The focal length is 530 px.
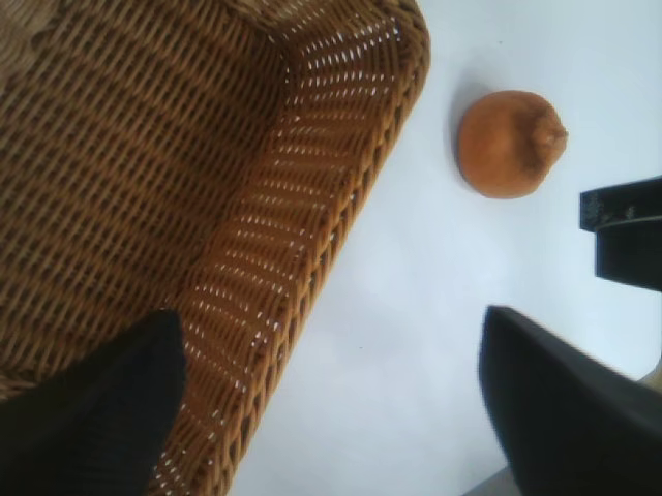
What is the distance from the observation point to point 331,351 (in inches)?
14.74

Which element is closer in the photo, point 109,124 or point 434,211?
point 109,124

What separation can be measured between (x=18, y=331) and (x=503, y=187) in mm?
336

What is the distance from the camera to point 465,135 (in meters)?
0.416

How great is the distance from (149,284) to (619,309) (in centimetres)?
51.0

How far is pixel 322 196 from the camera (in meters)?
0.262

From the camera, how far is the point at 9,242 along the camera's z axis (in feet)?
0.820

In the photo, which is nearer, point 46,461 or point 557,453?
point 46,461

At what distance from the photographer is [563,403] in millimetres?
85

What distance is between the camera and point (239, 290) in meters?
0.271

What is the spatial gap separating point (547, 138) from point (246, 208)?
232 mm

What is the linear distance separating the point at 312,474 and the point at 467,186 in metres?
0.250

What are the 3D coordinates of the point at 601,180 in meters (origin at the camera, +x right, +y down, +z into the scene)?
(0.265, -0.054, 0.540)

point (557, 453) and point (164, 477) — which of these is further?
point (164, 477)

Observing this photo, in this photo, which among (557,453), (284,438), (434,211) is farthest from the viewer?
(434,211)

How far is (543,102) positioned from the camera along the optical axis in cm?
40.7

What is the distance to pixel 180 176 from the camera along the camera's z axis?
29.1cm

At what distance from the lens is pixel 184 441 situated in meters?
0.244

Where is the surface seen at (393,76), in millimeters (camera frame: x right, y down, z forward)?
(28, -80, 271)

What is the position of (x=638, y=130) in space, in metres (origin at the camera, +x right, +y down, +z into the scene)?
(0.318, -0.109, 0.569)

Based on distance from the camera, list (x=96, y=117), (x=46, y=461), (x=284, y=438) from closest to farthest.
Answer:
1. (x=46, y=461)
2. (x=96, y=117)
3. (x=284, y=438)

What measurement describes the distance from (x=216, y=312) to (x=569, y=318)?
15.65 inches

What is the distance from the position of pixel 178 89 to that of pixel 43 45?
63 mm
